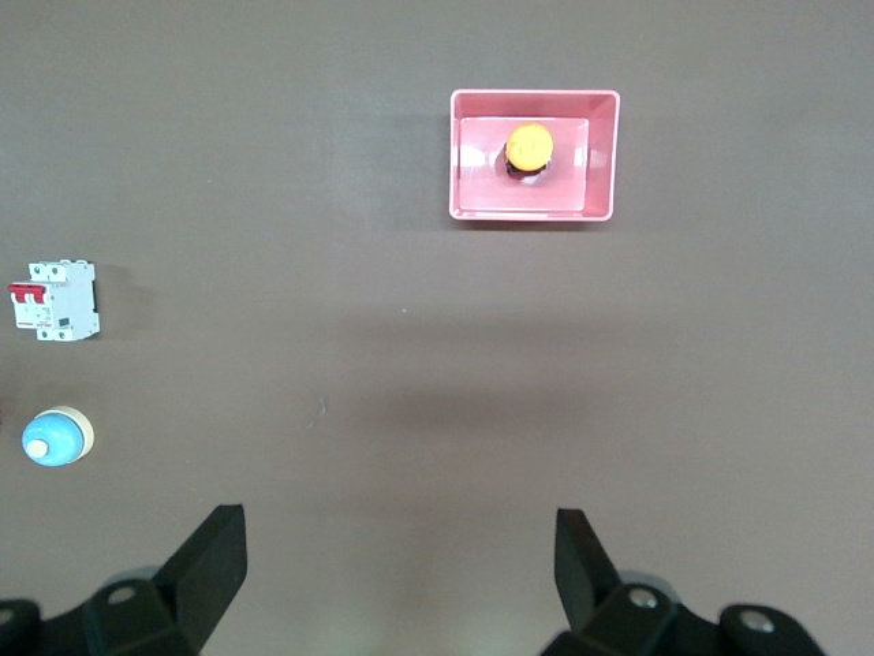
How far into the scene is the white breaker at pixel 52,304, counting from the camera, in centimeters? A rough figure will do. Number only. 50
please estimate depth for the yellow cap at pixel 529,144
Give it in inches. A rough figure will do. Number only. 17
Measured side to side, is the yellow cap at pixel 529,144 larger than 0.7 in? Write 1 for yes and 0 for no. 1
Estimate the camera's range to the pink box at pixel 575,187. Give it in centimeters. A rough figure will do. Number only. 53
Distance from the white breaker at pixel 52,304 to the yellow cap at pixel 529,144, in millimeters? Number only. 470
